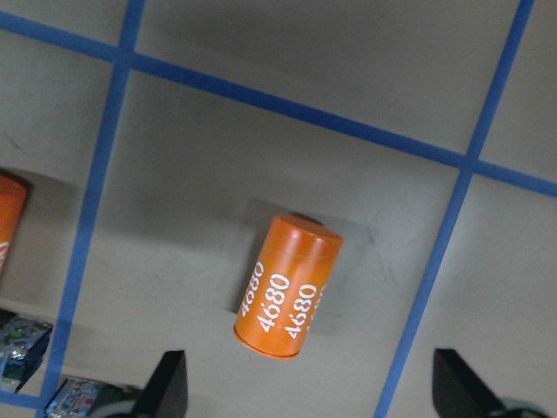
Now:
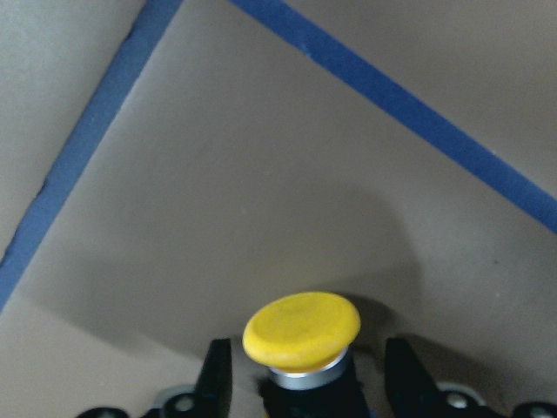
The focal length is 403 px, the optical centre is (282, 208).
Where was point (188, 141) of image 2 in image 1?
out of view
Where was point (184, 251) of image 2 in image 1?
out of view
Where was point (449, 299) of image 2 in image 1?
out of view
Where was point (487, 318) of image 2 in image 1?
out of view
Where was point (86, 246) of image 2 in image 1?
out of view
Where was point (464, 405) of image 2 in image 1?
on the gripper
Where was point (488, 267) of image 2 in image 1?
out of view
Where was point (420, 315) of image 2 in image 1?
out of view
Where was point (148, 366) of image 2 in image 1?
out of view
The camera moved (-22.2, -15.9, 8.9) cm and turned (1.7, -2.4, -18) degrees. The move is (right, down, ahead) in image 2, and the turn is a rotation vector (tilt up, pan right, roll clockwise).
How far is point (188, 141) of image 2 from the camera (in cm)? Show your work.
Same point in image 1: out of view, so can't triangulate
Depth ≈ 14.4 cm
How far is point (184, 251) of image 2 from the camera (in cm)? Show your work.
Same point in image 1: out of view, so can't triangulate
Depth ≈ 15.1 cm
